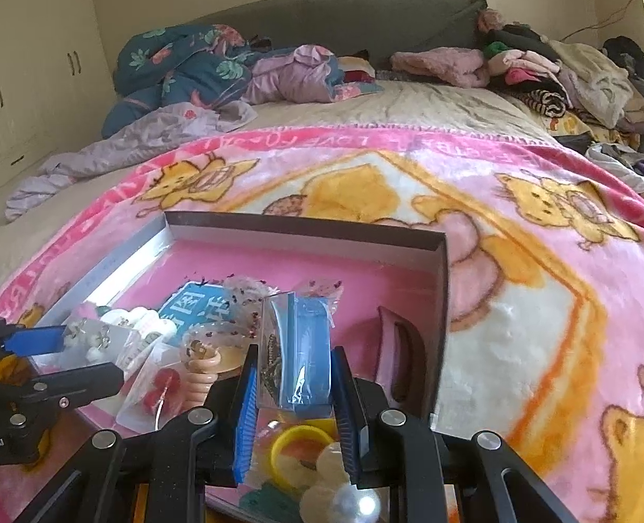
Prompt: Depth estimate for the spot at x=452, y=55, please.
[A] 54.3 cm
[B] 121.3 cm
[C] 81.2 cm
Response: [B] 121.3 cm

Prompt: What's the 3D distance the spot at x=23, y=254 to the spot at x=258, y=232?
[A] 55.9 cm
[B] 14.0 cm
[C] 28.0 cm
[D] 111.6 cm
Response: [A] 55.9 cm

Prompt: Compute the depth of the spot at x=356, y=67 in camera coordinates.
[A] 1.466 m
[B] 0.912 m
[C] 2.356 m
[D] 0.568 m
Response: [A] 1.466 m

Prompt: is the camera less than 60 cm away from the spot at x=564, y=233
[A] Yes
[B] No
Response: [A] Yes

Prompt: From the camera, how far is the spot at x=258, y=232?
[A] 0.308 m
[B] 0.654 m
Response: [A] 0.308 m

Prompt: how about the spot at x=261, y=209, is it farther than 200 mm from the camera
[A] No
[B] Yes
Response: [B] Yes

